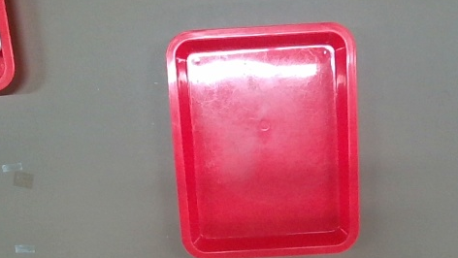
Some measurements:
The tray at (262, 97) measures 265 mm across.
